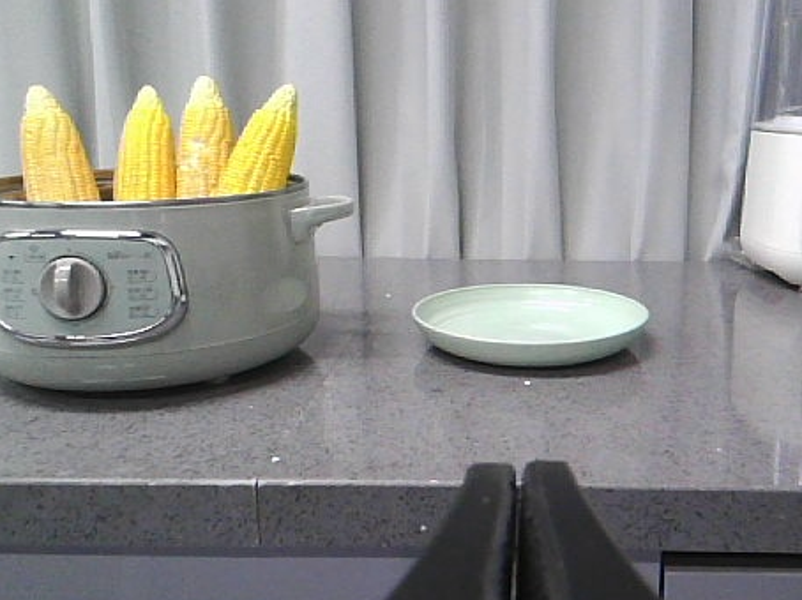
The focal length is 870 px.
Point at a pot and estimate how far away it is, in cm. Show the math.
Position in the image: (106, 295)
Opposite edges: (149, 386), (154, 201)
Span in pixels = √((154 - 149)² + (386 - 201)²) = 185 px
Real span ≈ 12.3 cm
Depth = focal length × real span / span in pixels = 870 × 12.3 / 185 = 57.8 cm
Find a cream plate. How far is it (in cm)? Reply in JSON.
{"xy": [539, 325], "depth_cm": 76.2}
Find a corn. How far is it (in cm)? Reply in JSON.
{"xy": [55, 163], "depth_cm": 66.9}
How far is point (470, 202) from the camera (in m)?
1.098
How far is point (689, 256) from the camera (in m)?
1.110
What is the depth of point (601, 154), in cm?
108.4
